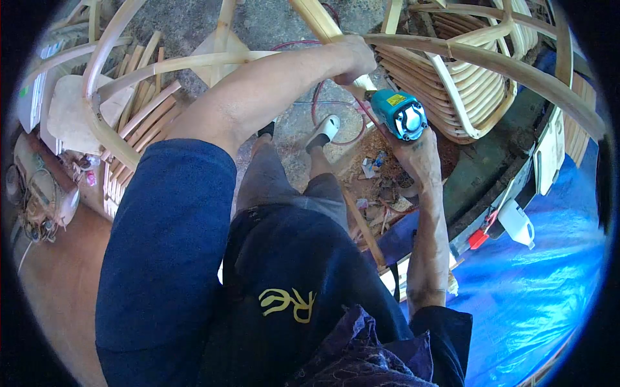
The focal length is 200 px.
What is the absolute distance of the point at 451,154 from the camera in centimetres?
99.4

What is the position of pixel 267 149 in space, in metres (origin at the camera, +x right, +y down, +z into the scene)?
(-0.135, -0.125, 0.663)

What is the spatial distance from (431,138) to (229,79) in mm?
307

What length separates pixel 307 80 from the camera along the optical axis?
22.9cm

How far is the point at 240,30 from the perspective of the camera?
2.306 feet

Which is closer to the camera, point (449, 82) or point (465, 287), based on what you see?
point (449, 82)

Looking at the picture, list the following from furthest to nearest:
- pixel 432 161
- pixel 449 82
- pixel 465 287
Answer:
1. pixel 465 287
2. pixel 449 82
3. pixel 432 161

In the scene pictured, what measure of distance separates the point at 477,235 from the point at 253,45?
1524 millimetres

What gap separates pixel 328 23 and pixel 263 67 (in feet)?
0.67

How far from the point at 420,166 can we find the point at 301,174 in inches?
42.18

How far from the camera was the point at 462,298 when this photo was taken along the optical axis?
1.01 metres

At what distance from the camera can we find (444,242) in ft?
0.92

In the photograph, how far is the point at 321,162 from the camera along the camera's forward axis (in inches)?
37.02

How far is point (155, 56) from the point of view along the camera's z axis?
2.082 ft

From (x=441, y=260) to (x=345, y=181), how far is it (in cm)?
116.6

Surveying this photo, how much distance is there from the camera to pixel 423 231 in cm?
29.5

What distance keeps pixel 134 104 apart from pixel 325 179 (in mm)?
1097

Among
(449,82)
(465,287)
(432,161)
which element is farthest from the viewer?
(465,287)

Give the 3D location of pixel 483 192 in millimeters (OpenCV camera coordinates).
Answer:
(800, 31, 634)

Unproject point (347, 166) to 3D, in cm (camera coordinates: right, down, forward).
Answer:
(28.0, -13.5, 135.1)

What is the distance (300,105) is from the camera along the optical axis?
3.391 feet
